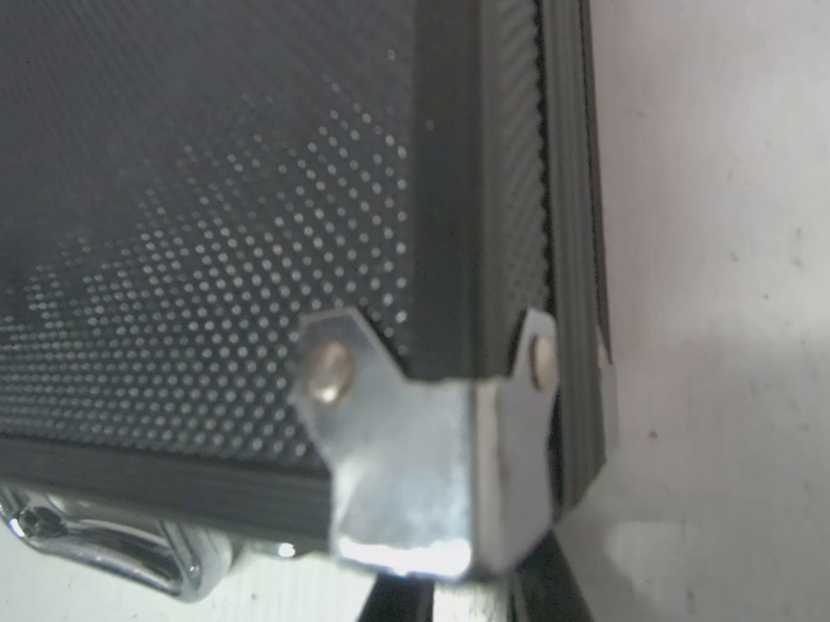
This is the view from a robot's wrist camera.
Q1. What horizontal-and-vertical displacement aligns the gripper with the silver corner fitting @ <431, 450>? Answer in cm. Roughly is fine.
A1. left by 0, up by 5

